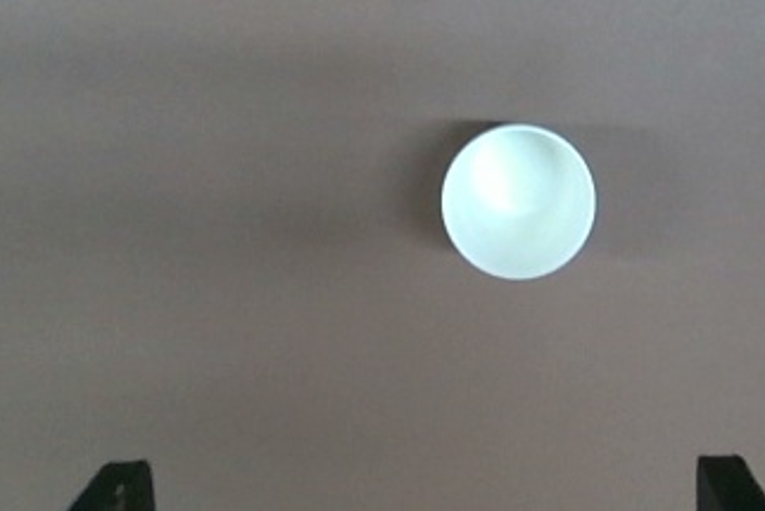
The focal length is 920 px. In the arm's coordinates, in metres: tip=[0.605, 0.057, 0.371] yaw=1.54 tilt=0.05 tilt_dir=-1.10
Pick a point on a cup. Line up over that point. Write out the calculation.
Cup: pixel (519, 191)
Going straight down, the gripper lands at: (484, 172)
Offset right in the picture ≈ 0.017 m
Offset up in the picture ≈ -0.010 m
Picture right, in the arm's axes = (cos(yaw), sin(yaw)) = (cos(1.54), sin(1.54)) = (0.031, 1.000)
Picture up, in the arm's axes = (-sin(yaw), cos(yaw)) = (-1.000, 0.031)
Move = offset right × picture right + offset up × picture up = 0.017 × (0.031, 1.000) + (-0.010) × (-1.000, 0.031) = (0.011, 0.017) m
Target = tip + move = (0.605, 0.057) + (0.011, 0.017) = (0.616, 0.074) m
Length of the move = √(0.011² + 0.017²) = 0.02025 m
Already lined up (within 0.02 m)? 0.02025 ≥ 0.02, so no
